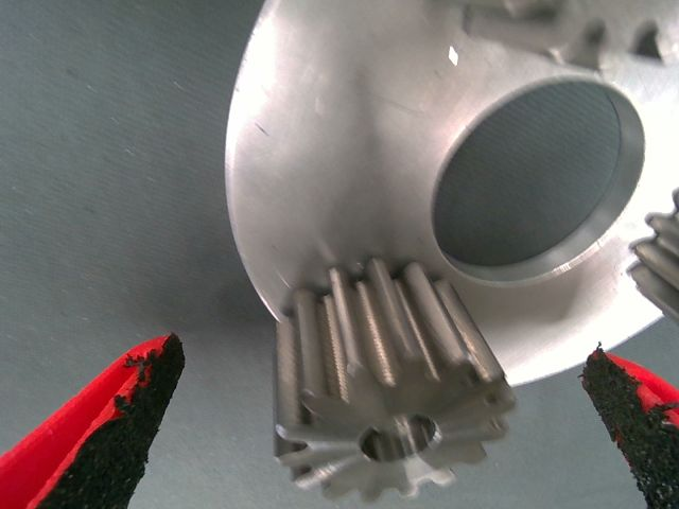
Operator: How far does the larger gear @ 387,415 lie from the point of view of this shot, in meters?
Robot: Close to 0.078 m.
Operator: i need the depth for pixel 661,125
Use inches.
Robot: Approximately 3.6 in.
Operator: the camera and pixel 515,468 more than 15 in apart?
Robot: no
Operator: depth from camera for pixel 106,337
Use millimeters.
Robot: It's roughly 109 mm from the lens.
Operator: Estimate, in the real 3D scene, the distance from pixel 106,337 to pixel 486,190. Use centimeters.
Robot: Around 10.5 cm.
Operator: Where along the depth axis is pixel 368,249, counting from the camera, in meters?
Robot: Around 0.095 m.
